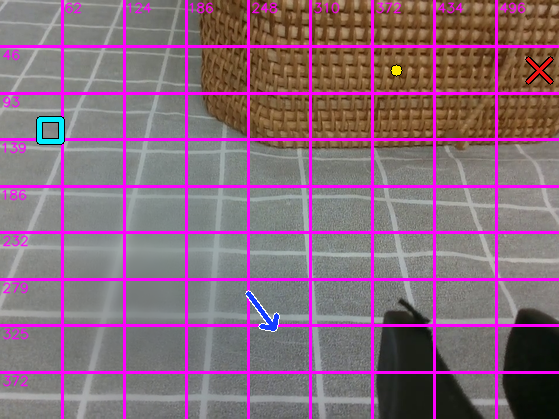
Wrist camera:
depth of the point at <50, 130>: 30.9cm
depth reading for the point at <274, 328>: 22.6cm
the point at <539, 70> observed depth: 29.8cm
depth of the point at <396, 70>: 28.6cm
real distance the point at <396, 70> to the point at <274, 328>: 15.4cm
